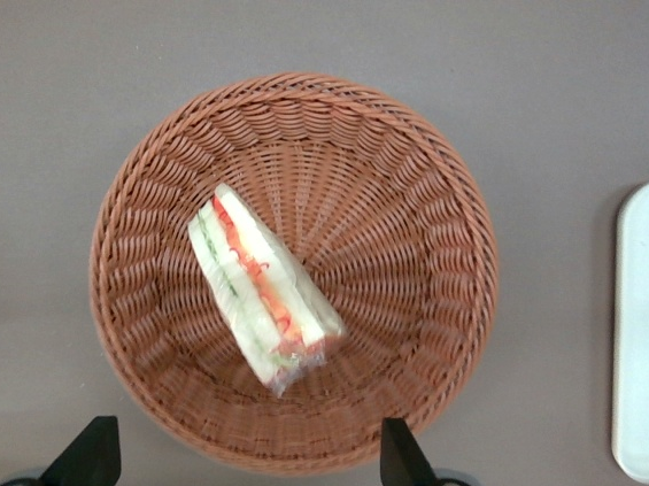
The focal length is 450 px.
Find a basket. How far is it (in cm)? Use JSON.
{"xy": [364, 190], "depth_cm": 34.5}
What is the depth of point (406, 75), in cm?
34.3
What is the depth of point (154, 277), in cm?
36.1
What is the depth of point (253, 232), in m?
0.294
